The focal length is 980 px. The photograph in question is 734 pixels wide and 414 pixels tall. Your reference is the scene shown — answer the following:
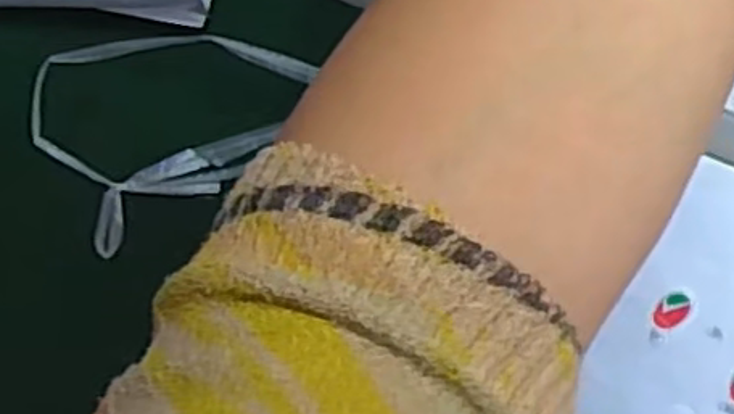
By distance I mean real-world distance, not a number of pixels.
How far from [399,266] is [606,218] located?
0.05 metres

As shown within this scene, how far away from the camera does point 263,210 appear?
22.7cm

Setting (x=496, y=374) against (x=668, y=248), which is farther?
(x=668, y=248)

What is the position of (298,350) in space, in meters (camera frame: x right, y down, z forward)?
(-0.014, 0.030, 0.210)

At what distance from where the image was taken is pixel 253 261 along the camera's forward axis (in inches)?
8.65

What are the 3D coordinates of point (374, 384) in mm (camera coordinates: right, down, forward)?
(2, 36, 208)

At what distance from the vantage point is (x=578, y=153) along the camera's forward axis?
0.710 ft

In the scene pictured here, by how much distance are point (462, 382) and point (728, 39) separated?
4.04 inches

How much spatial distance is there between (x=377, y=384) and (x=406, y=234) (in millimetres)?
32

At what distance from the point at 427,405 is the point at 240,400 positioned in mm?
39

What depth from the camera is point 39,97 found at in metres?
0.47

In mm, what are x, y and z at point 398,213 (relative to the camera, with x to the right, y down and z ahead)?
(7, 1, 214)

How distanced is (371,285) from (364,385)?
0.02 m

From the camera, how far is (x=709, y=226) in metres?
0.45

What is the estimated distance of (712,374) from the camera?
0.47m

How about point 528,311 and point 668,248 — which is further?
point 668,248

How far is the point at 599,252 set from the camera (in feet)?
0.75

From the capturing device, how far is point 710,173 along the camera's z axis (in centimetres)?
44.6

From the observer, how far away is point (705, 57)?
0.735 ft

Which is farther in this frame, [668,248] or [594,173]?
[668,248]
